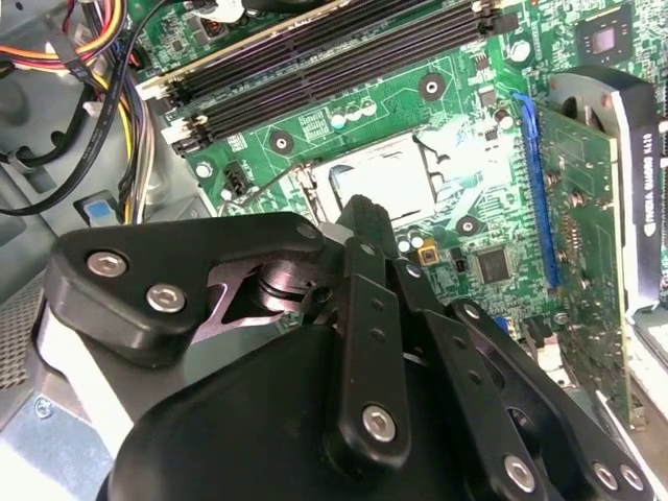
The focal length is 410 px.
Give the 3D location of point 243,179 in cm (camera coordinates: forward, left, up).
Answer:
(21.5, 4.7, 3.6)

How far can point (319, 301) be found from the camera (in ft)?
0.36

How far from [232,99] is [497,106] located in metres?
0.12

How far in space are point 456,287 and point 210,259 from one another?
18.5 cm

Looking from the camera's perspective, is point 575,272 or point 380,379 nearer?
point 380,379

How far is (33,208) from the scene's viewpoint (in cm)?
19.9

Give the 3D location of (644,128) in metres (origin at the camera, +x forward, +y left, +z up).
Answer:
(0.125, -0.095, 0.036)

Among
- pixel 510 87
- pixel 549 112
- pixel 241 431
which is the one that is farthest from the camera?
pixel 510 87

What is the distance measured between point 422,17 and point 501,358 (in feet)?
0.47

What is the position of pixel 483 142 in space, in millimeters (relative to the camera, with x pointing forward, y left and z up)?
(199, -73, 51)

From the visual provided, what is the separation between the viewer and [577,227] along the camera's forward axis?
0.554 feet

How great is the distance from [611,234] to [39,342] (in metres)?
0.17

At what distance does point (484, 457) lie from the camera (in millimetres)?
66

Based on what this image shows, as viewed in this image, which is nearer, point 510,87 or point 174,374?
point 174,374

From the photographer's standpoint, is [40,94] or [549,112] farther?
[40,94]

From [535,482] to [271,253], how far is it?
0.07m

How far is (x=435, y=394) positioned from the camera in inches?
3.30

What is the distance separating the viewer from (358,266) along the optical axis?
0.361 ft

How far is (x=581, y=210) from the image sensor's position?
16.0 cm

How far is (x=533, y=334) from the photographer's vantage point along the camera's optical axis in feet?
0.79

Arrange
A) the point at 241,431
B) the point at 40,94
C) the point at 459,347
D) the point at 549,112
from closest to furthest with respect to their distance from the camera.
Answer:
the point at 241,431 < the point at 459,347 < the point at 549,112 < the point at 40,94

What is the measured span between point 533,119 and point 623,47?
48 mm

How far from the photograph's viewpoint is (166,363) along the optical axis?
7.4 cm
